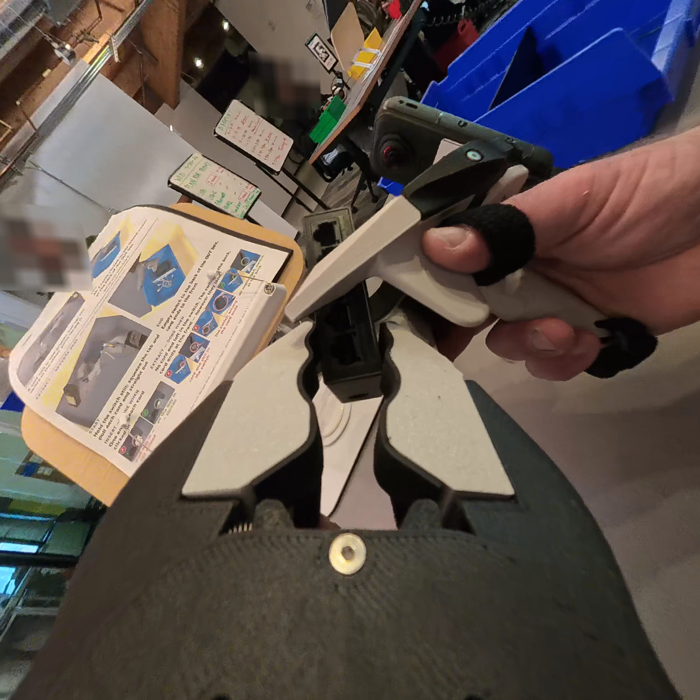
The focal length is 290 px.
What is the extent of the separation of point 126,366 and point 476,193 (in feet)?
1.248

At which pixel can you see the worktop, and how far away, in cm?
(568, 435), 20.4 cm

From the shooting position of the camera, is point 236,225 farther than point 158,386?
Yes

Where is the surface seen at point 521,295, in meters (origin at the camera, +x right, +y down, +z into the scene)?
(0.077, -0.025, 0.132)

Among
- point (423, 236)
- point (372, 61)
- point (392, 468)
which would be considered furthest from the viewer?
point (372, 61)

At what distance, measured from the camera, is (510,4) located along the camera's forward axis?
8.661ft

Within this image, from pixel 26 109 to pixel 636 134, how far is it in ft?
14.851

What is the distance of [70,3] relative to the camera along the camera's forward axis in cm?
222.9

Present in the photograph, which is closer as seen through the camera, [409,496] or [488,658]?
[488,658]

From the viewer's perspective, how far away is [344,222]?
0.135 m

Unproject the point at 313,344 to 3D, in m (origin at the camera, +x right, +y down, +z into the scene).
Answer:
(-0.014, -0.002, 0.115)

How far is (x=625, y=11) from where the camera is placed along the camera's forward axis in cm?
31.9

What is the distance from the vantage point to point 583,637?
41 mm

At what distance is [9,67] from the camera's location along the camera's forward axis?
8.433ft

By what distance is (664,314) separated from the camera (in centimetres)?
12.6

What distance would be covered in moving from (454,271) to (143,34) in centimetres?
757.0

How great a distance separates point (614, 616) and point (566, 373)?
0.386 ft

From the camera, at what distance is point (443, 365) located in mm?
99
